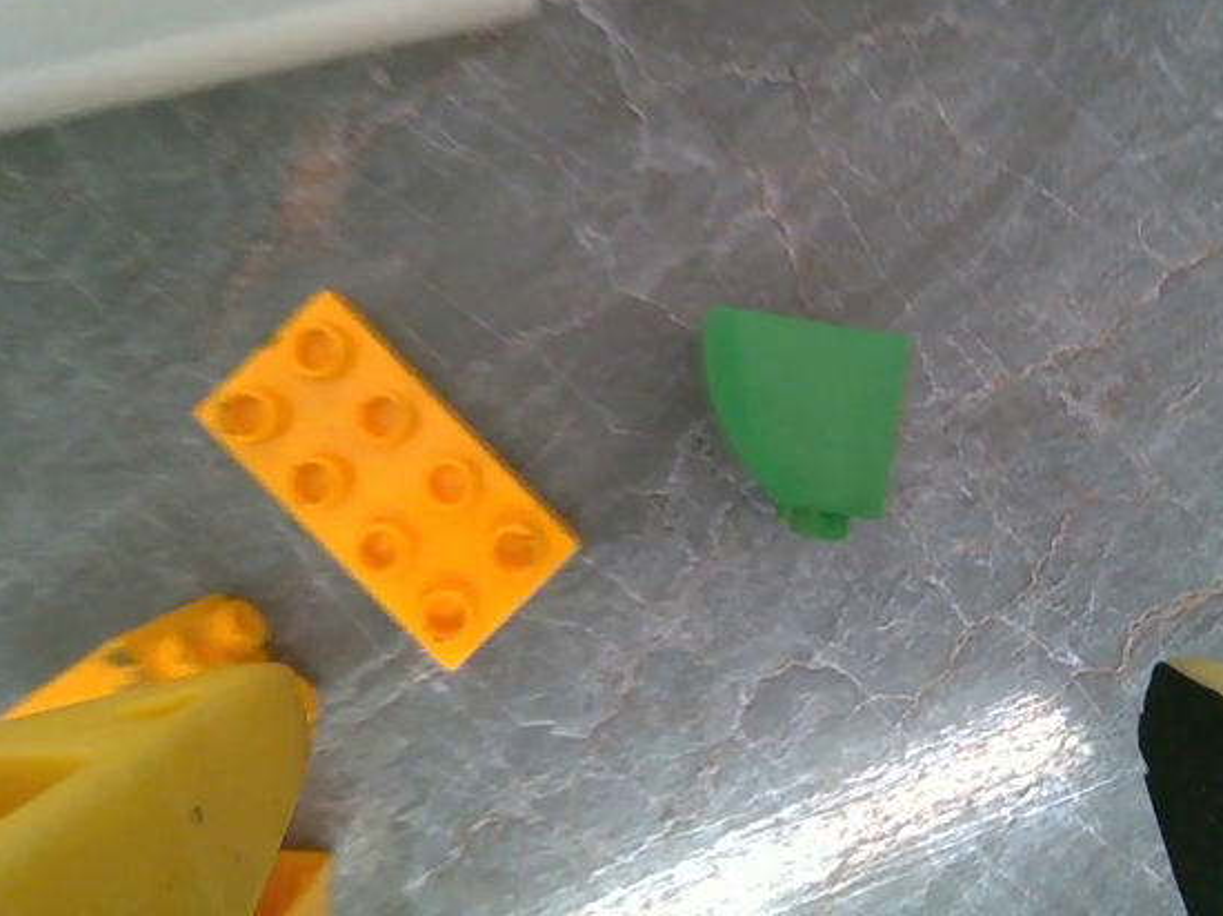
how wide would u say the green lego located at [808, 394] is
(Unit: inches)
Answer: 1.1
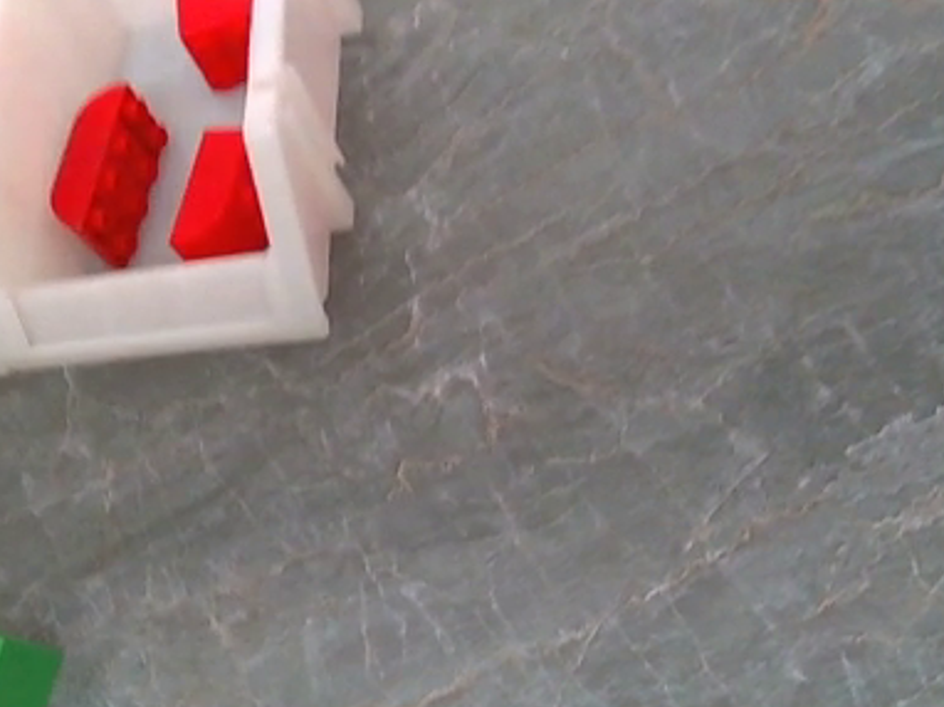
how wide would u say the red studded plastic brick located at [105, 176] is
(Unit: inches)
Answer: 1.4
